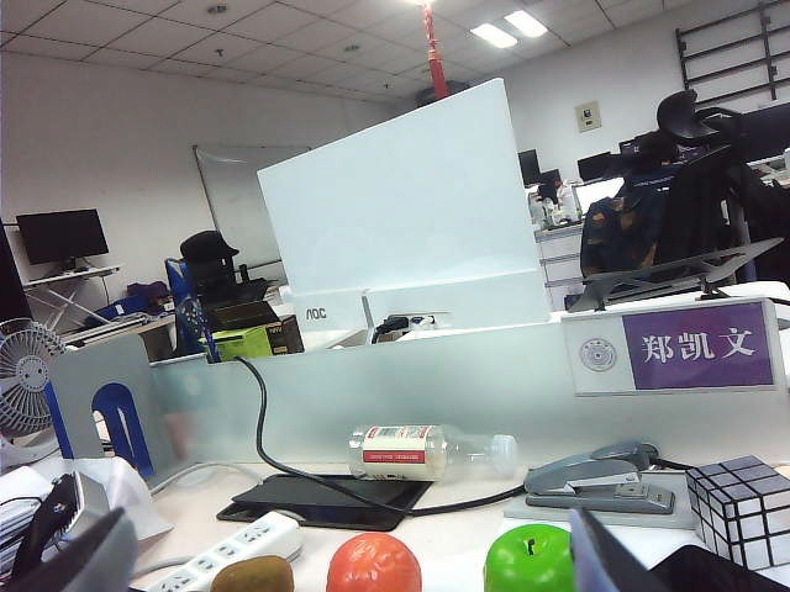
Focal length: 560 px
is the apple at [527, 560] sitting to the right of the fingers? yes
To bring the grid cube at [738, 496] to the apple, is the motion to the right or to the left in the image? left
